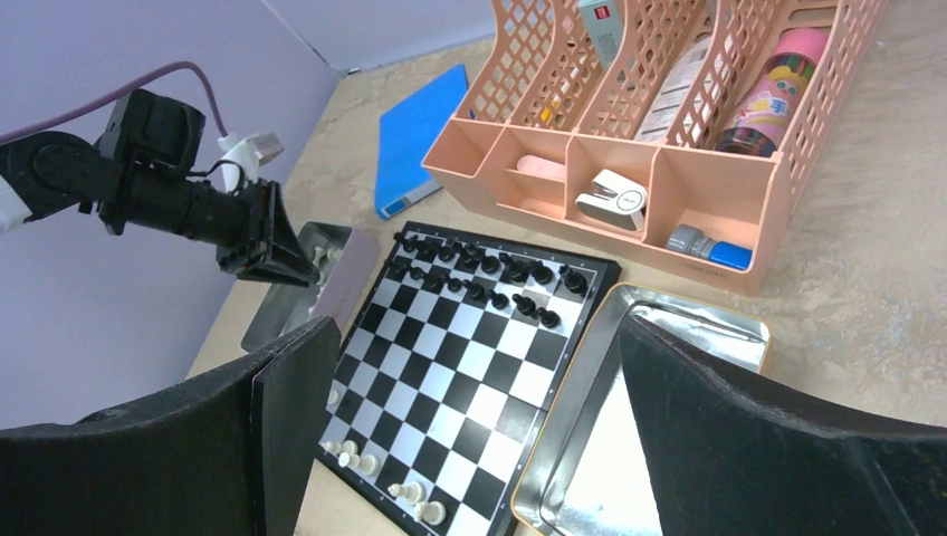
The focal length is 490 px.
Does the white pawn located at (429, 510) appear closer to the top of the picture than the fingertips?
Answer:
No
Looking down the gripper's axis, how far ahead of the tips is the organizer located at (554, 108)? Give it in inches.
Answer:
16in
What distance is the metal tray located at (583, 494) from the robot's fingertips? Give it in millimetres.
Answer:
270mm
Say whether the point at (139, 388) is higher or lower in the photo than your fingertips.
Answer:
Lower
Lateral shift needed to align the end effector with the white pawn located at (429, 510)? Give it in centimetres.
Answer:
4cm left
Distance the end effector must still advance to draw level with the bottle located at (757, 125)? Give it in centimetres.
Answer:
24cm
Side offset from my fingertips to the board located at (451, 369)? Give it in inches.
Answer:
1in left
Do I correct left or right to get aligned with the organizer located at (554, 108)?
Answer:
Right
